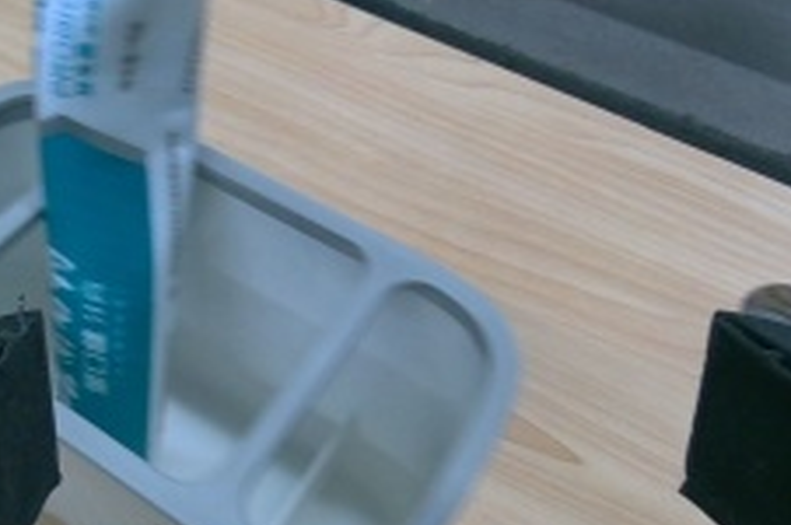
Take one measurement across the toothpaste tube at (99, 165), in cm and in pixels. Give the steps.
Physical size ≈ 3.2 cm
Edges: (42, 164), (189, 168)
Size in the image = √((189 - 42)² + (168 - 164)²) = 147 px
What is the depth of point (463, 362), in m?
0.17
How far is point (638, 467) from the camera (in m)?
0.27
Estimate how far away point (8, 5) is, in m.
0.40
